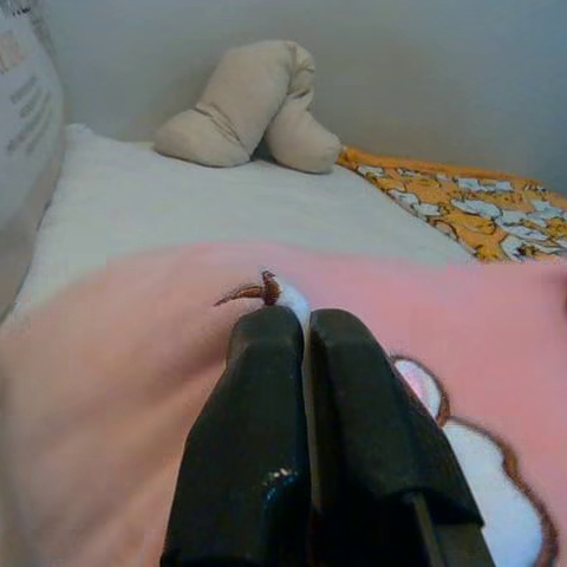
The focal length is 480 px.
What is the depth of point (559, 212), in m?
1.326
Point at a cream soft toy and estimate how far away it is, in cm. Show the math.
Position in the image: (255, 97)
Endpoints: (246, 162), (254, 44)
Apparent size = sqrt((254 - 246)^2 + (162 - 44)^2) = 118 px
Real size: about 27.8 cm
Depth = focal length * real size / apparent size = 480 * 27.8 / 118 = 113.1 cm
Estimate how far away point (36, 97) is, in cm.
69.6
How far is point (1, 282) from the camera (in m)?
0.473
